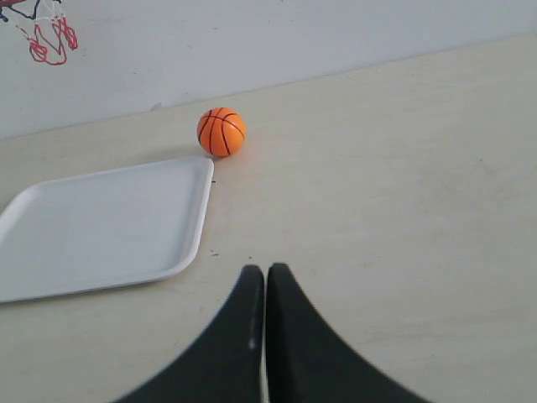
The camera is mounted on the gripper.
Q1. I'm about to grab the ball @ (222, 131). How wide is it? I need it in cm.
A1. ~6.0 cm

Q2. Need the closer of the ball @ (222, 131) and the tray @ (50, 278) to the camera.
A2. the tray

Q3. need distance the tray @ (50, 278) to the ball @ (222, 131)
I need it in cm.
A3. ~23.9 cm

